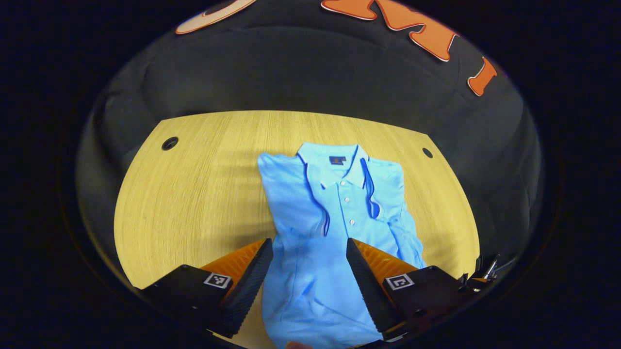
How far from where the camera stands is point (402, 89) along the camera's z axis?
1.052 ft

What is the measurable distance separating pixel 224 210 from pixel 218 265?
0.547 ft

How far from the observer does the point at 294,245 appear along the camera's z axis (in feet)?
0.71

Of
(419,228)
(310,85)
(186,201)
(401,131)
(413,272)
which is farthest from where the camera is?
(401,131)

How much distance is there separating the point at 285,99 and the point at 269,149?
18.4 centimetres

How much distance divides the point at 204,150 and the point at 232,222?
0.21m

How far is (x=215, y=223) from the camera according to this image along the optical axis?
0.713 feet

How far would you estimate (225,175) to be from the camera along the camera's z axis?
27.5cm

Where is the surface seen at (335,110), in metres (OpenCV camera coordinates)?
(0.080, -0.239, 0.432)

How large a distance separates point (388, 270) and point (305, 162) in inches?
10.56

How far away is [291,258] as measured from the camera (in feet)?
0.67

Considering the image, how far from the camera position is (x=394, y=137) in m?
0.46

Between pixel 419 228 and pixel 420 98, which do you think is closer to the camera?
pixel 419 228

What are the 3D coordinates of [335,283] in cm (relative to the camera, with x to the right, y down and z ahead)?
(4.2, 18.7, 18.8)

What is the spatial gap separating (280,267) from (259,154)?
0.833 ft

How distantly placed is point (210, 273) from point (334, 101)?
0.48 meters

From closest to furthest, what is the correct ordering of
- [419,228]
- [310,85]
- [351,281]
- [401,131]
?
[351,281] → [419,228] → [310,85] → [401,131]

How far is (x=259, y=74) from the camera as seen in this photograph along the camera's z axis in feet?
0.93

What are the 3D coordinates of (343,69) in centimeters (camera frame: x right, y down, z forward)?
(8.5, -30.7, 28.5)

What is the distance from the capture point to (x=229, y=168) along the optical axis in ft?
0.94

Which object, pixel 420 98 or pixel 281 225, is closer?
pixel 281 225

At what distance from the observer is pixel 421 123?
46.5 centimetres

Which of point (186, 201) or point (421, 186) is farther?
point (421, 186)
